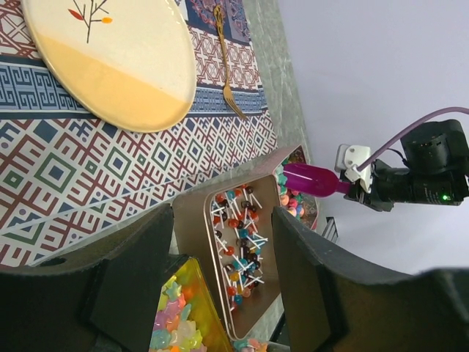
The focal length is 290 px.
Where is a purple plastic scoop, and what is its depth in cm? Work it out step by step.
Location: (316, 181)
Edges: (312, 195), (319, 167)
Span in pixels = sqrt((319 - 312)^2 + (195 - 167)^2) = 29 px
Real span ≈ 5.6 cm
Distance from the camera = focal length * real span / span in pixels = 290 * 5.6 / 29 = 56.0 cm
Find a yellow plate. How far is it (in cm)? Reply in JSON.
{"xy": [121, 55], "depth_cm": 30.1}
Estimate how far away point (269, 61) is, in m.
0.637
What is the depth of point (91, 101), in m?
0.268
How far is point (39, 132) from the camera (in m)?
0.234
